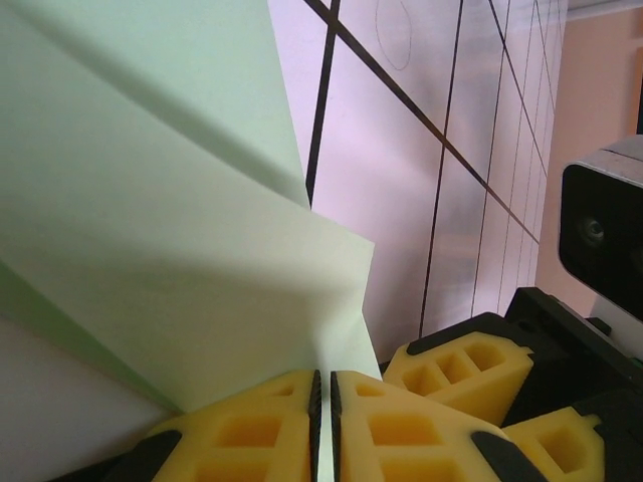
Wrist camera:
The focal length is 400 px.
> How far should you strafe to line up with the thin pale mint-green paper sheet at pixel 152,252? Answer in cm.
left 2.7cm
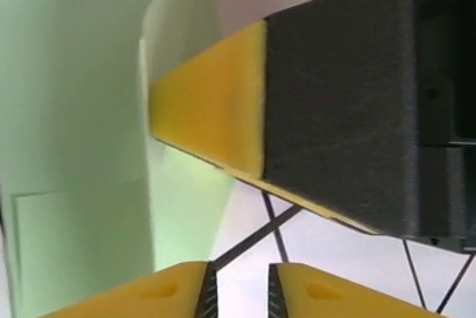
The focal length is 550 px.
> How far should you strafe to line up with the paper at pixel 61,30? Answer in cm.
left 5.3cm
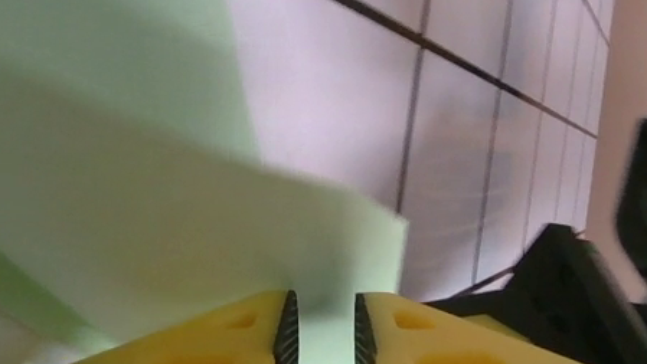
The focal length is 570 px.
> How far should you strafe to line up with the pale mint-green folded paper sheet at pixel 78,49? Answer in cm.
left 3.8cm
